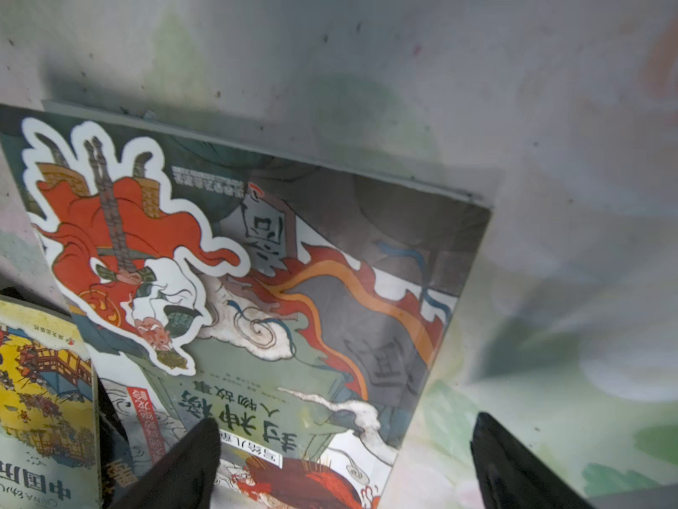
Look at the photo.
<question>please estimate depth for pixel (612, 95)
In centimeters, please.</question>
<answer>~6.3 centimeters</answer>
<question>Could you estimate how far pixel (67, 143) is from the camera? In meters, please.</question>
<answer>~0.100 meters</answer>
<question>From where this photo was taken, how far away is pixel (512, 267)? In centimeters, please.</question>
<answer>~8.4 centimeters</answer>
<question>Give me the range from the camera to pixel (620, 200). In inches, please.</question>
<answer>~2.7 inches</answer>
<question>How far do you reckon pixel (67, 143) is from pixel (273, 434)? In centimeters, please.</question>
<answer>~14.8 centimeters</answer>
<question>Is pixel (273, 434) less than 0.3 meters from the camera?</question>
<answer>yes</answer>
